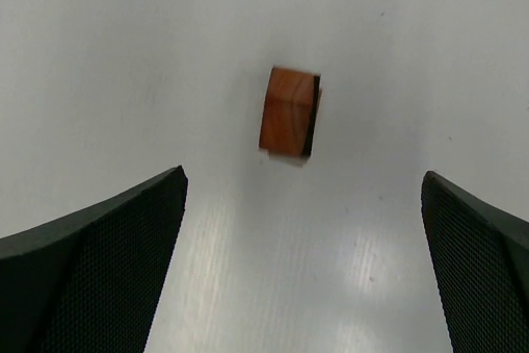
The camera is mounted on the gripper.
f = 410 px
<question>The length of the dark brown block at [292, 94] is what in centimeters? Just the number.</question>
<answer>5.7</answer>
<question>width of the dark brown block at [292, 94] in centimeters? Just the number.</question>
<answer>3.4</answer>
<question>Depth reading at the dark brown block at [292, 94] in centimeters? Just the number.</question>
<answer>26.6</answer>
